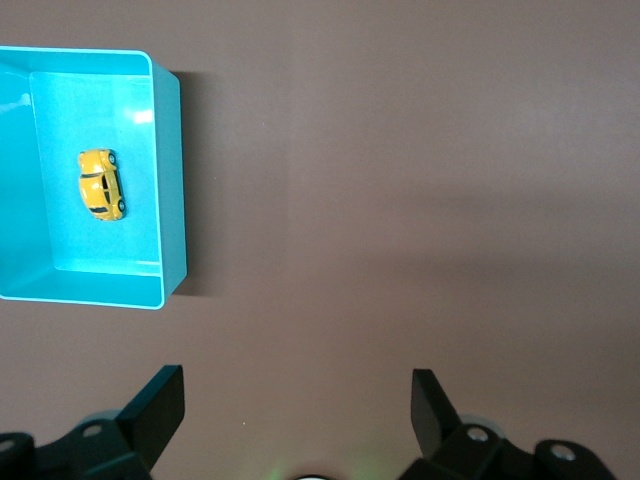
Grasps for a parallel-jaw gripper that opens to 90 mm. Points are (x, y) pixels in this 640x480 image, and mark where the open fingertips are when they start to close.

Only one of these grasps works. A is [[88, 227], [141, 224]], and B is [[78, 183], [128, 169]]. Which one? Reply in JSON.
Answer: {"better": "B", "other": "misses"}

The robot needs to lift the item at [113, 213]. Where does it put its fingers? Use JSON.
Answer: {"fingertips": [[78, 168], [121, 159]]}

